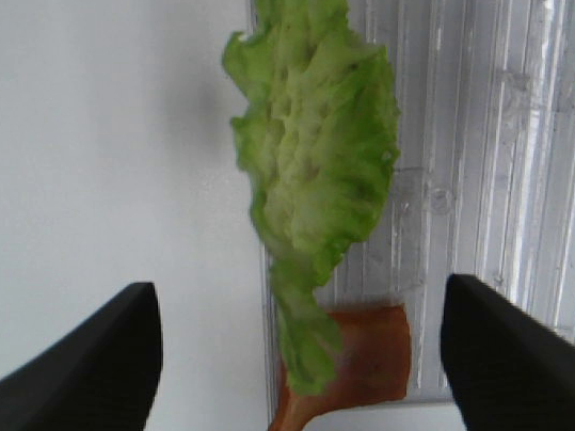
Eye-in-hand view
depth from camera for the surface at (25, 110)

Around 7.1 in

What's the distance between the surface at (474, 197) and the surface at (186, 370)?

Around 5.3 in

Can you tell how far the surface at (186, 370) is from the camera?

Around 8.8 in

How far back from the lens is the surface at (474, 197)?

Around 7.9 in

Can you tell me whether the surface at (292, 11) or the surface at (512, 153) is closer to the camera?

The surface at (292, 11)

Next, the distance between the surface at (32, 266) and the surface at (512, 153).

Around 7.3 in

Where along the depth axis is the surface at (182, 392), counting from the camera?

Around 9.0 in

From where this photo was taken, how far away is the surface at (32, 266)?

Around 8.0 in

